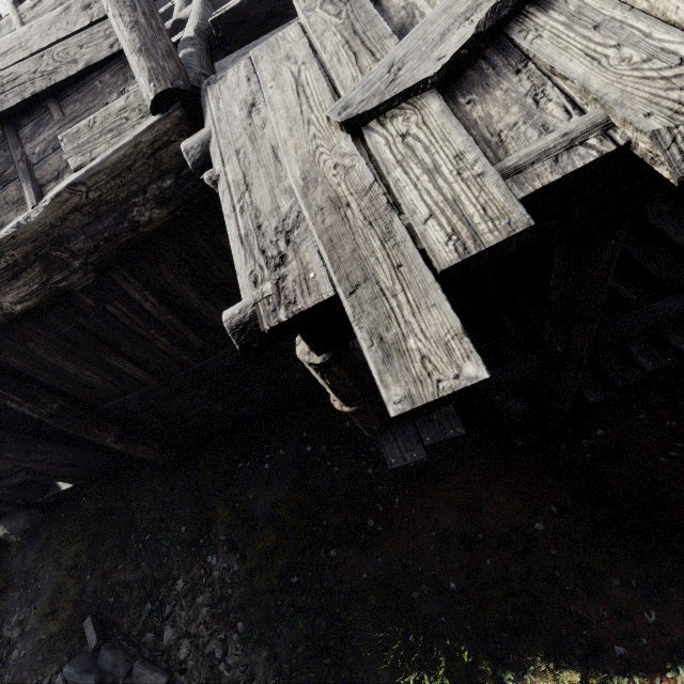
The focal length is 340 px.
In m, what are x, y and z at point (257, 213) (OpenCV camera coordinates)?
(-0.57, -0.87, 2.31)

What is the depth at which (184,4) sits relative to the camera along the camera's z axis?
649 cm

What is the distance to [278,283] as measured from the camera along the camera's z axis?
205 centimetres

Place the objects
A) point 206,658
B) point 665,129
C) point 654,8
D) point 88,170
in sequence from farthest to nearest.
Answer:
point 206,658, point 88,170, point 654,8, point 665,129

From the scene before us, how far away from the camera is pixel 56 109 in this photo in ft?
11.8

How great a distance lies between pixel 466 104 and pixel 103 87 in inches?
147

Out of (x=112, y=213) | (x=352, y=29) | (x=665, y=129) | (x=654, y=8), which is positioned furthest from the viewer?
(x=112, y=213)

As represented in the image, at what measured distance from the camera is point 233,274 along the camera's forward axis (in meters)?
4.66

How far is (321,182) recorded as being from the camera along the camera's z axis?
2168 millimetres

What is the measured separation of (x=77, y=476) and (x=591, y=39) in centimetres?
1074

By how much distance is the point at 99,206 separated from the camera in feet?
11.9

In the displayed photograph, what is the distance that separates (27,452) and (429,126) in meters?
8.99

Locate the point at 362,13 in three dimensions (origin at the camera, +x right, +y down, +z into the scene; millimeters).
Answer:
(152, -2395, 2492)

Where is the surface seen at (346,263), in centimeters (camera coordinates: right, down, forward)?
(3, -44, 191)

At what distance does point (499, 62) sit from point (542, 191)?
95 centimetres

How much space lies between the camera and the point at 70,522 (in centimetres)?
806

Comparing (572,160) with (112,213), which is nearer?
(572,160)

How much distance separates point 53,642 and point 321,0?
10.8 m

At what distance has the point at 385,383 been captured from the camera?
1655 mm

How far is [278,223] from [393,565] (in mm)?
5425

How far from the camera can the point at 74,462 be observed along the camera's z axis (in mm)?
7426

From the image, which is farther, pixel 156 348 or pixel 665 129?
pixel 156 348

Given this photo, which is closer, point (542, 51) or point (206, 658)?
point (542, 51)
